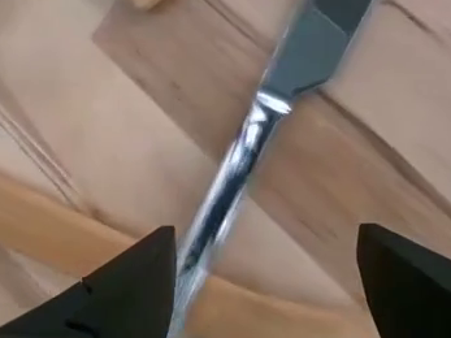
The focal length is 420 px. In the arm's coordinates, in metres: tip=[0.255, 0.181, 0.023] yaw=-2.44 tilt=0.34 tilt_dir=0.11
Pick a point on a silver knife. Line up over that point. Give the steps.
Silver knife: at (257, 141)
Spot straight below the gripper: (291, 208)
Offset right in the image ≈ -0.011 m
Offset up in the image ≈ 0.022 m
Image right, in the arm's axes = (cos(yaw), sin(yaw)) = (cos(-2.44), sin(-2.44)) = (-0.764, -0.645)
Image up, in the arm's axes = (-sin(yaw), cos(yaw)) = (0.645, -0.764)
Move = offset right * image right + offset up * image up = -0.011 * (-0.764, -0.645) + 0.022 * (0.645, -0.764) = (0.023, -0.010) m
Goal = tip + move = (0.255, 0.181) + (0.023, -0.010) = (0.278, 0.171) m
Distance to move = sqrt(0.023^2 + (-0.010)^2) = 0.025 m
Already lined up (within 0.02 m)? 0.025 >= 0.02, so no
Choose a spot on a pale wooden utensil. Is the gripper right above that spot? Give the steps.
Pale wooden utensil: at (5, 220)
Spot straight below the gripper: (291, 208)
Offset right in the image ≈ -0.112 m
Offset up in the image ≈ -0.012 m
Image right, in the arm's axes = (cos(yaw), sin(yaw)) = (cos(-2.44), sin(-2.44)) = (-0.764, -0.645)
Image up, in the arm's axes = (-sin(yaw), cos(yaw)) = (0.645, -0.764)
Move = offset right * image right + offset up * image up = -0.112 * (-0.764, -0.645) + (-0.012) * (0.645, -0.764) = (0.078, 0.081) m
Goal = tip + move = (0.255, 0.181) + (0.078, 0.081) = (0.333, 0.262) m
Distance to move = sqrt(0.078^2 + 0.081^2) = 0.112 m
Lined up (within 0.02 m)? 0.112 >= 0.02, so no
